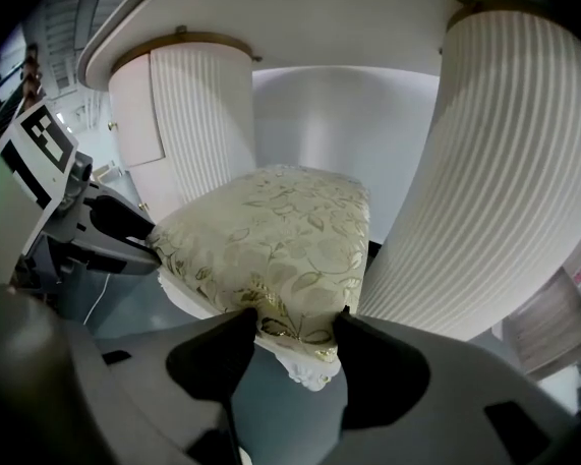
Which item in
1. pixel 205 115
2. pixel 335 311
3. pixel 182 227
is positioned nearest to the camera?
pixel 335 311

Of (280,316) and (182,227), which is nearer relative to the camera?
(280,316)

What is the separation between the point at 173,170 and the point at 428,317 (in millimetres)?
561

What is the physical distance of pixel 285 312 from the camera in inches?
3.54

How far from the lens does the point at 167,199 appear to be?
1.037ft

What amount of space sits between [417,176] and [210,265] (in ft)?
0.948

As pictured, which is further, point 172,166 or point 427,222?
point 172,166

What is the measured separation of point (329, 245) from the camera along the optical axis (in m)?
0.117

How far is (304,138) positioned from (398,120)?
347 mm

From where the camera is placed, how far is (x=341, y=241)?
0.394 ft

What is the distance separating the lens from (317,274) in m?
0.102

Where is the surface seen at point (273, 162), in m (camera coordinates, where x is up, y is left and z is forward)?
(0.333, 0.083, 0.695)

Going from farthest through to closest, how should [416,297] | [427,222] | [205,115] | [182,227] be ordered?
[205,115] → [416,297] → [427,222] → [182,227]

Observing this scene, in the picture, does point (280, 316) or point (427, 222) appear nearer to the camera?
point (280, 316)

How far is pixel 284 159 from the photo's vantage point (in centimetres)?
66.1

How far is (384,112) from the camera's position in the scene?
1.237 feet

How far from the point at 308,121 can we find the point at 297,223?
574mm

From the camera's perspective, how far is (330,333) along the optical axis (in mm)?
85

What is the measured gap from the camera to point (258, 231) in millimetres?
123

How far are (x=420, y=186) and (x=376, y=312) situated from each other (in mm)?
261

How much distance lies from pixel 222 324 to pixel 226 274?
0.139ft

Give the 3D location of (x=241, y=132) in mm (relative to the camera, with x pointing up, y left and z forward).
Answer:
(257, 127, 352)

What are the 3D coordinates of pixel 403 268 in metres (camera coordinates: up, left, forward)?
(-0.058, -0.185, 0.215)
